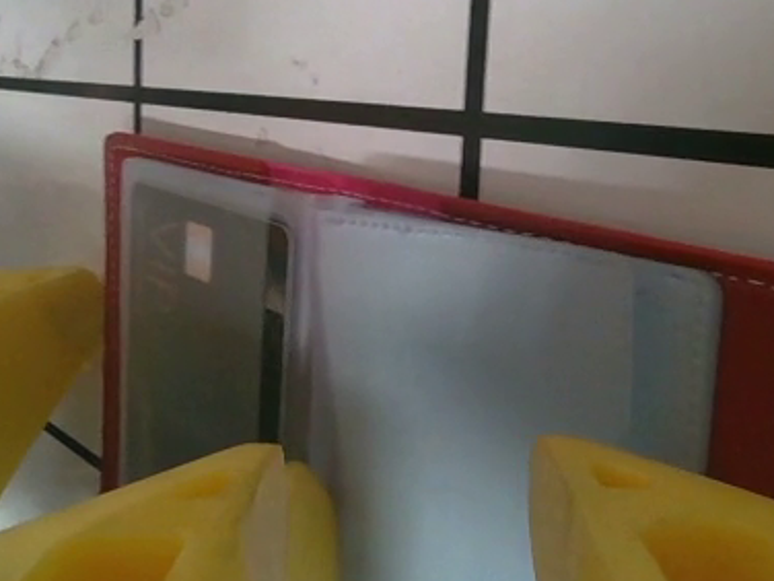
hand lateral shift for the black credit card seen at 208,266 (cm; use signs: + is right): -3.8
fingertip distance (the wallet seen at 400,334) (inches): 1.4
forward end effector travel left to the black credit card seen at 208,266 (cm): 6.8
